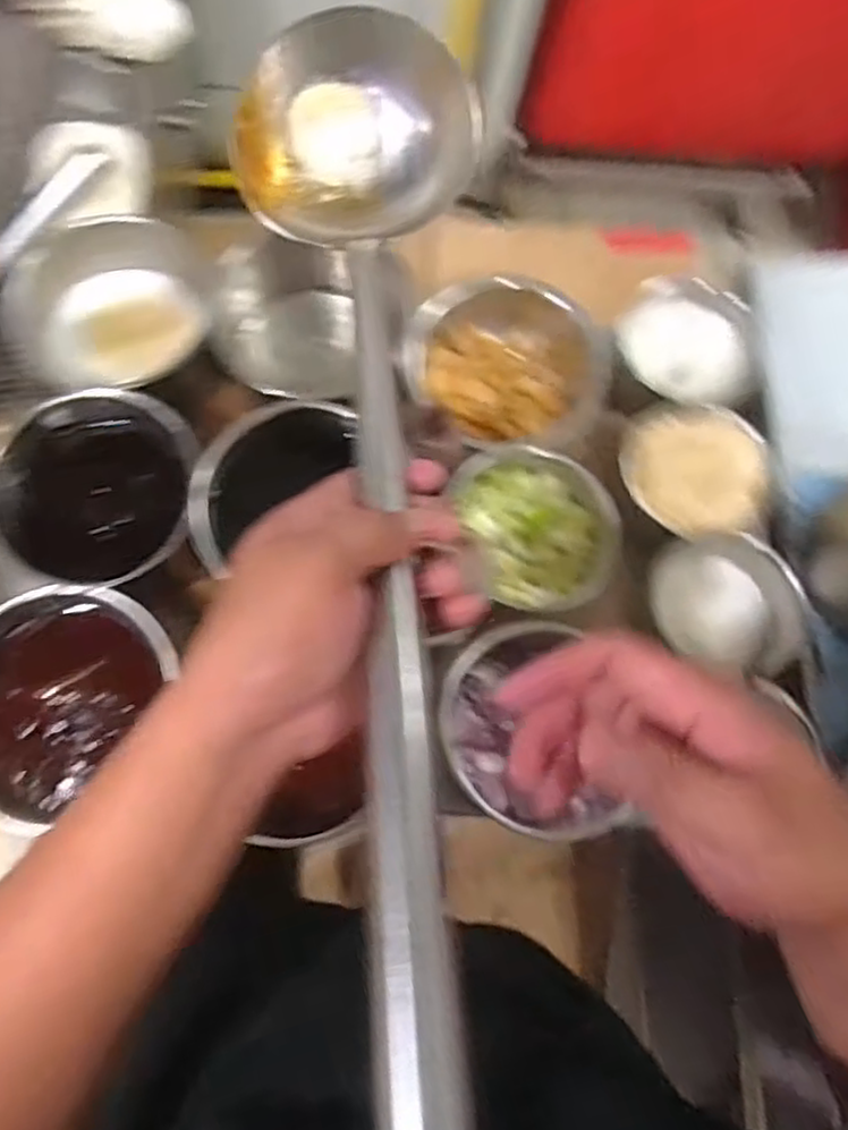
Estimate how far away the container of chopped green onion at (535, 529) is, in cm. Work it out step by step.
Edges: (459, 521), (621, 522)
Physical size ~ 14.0 cm
Size in the image = sqrt((621 - 459)**2 + (522 - 521)**2) = 162 px
Focal length ~ 820 px
Distance = focal length * physical size / size in the image = 820 * 14.0 / 162 = 70.9 cm
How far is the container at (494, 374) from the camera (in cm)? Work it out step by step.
Edges: (402, 363), (611, 363)
Physical size ~ 19.7 cm
Size in the image = 611 - 402 = 209 px
Distance = focal length * physical size / size in the image = 820 * 19.7 / 209 = 77.3 cm
